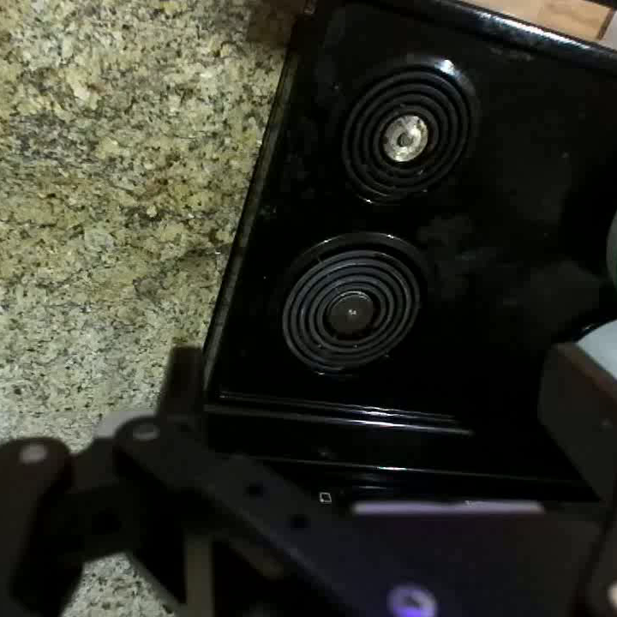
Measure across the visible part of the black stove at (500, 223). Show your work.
Actual span ≈ 59.9 cm
Opposite edges: (417, 495), (558, 34)
Apparent span = √((558 − 417)² + (495 − 34)²) = 482 px
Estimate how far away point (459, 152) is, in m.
0.723
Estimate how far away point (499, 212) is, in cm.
78.0
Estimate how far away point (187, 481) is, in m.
0.095
